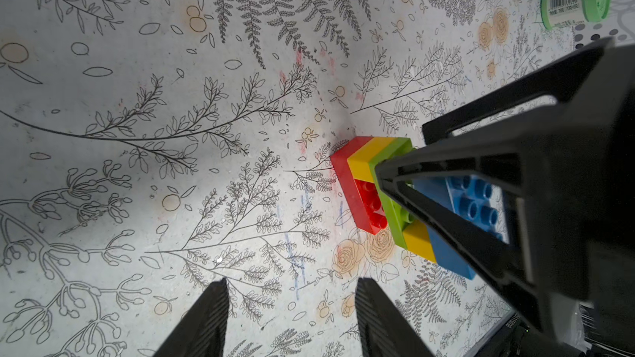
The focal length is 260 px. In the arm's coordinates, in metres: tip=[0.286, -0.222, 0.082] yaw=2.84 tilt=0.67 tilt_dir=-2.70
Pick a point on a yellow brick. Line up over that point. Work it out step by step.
Yellow brick: pixel (358, 161)
Going straight down, the gripper lands at: (229, 229)
Gap right in the image ~ 0.077 m
Gap up in the image ~ 0.038 m
Image right, in the arm's axes = (cos(yaw), sin(yaw)) = (cos(2.84), sin(2.84)) = (-0.955, 0.297)
Image up, in the arm's axes = (-sin(yaw), cos(yaw)) = (-0.297, -0.955)
Move = gap right * image right + gap up * image up = 0.077 * (-0.955, 0.297) + 0.038 * (-0.297, -0.955) = (-0.085, -0.013) m
Goal = tip + move = (0.286, -0.222) + (-0.085, -0.013) = (0.201, -0.235) m
Length of the move = sqrt((-0.085)**2 + (-0.013)**2) = 0.086 m
Lined up to begin with (within 0.02 m)? 0.086 >= 0.02, so no
